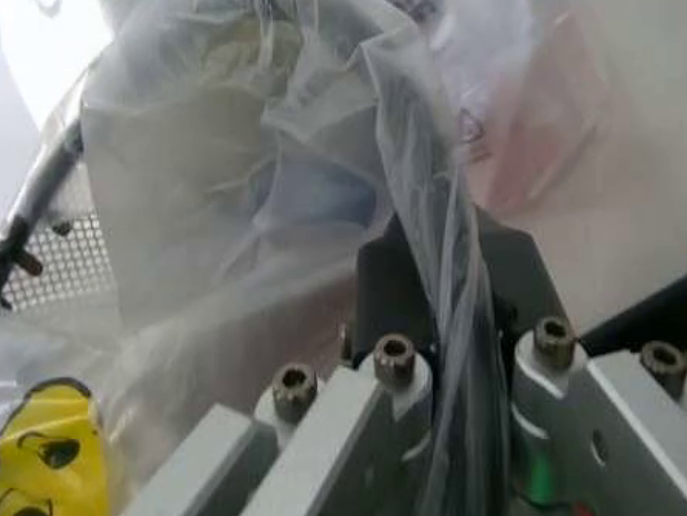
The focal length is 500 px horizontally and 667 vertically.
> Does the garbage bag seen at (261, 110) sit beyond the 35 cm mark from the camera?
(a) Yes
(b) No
(b) No
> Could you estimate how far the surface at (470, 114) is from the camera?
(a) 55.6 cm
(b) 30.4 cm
(b) 30.4 cm
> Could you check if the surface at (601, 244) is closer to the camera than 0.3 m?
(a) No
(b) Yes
(a) No
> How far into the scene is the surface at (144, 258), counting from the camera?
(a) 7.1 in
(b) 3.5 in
(a) 7.1 in
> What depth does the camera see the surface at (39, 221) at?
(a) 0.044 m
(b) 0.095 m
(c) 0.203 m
(c) 0.203 m
